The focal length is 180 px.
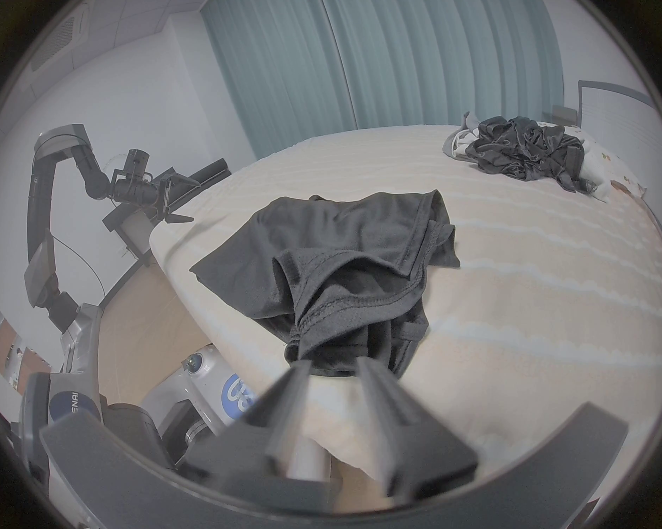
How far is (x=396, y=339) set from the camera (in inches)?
4.84

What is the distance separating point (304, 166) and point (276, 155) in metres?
0.62

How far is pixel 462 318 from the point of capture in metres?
0.12

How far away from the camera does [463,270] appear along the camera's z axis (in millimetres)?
150

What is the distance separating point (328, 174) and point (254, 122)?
2343mm

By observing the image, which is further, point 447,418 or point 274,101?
point 274,101

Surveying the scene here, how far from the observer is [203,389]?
27.5cm

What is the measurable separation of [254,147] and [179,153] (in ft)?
3.31

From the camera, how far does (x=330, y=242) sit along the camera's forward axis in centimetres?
19.0

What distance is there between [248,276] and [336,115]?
73.99 inches

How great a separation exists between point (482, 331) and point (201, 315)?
0.31m

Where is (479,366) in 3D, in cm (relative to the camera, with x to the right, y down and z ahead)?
(10.0, 6.8, 9.1)

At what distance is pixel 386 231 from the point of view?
0.19 meters

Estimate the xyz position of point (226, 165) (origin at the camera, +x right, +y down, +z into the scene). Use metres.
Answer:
(-1.386, -1.328, 2.049)

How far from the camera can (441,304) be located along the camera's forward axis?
13.3cm

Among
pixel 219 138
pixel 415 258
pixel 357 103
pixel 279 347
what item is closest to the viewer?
pixel 279 347

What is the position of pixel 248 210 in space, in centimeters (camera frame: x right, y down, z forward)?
(-19.6, -12.9, 40.4)

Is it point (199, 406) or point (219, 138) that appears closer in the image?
point (199, 406)

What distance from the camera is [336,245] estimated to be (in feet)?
0.61

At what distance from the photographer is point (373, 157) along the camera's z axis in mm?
480

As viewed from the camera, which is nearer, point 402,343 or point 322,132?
point 402,343

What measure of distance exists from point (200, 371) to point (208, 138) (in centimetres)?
268.4

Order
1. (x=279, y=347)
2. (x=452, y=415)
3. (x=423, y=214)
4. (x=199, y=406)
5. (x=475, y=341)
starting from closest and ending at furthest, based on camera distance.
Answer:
(x=452, y=415) < (x=475, y=341) < (x=279, y=347) < (x=423, y=214) < (x=199, y=406)
